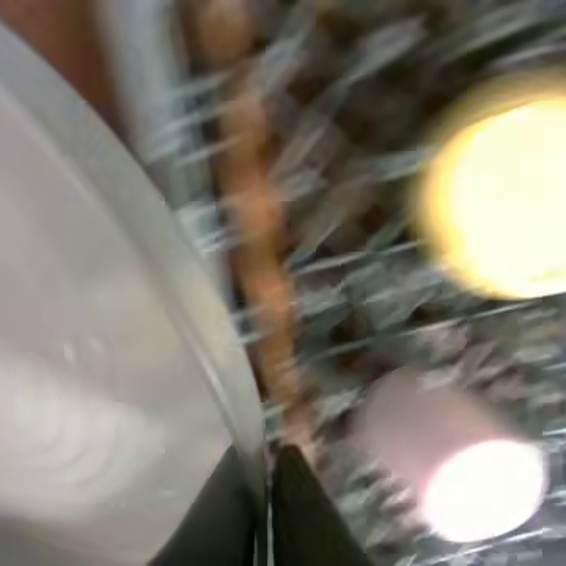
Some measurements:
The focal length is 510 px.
the chopsticks at (x=252, y=269) sideways correction ... 0.7cm to the left
axial distance tip to the chopsticks at (x=252, y=269) ... 21.2cm
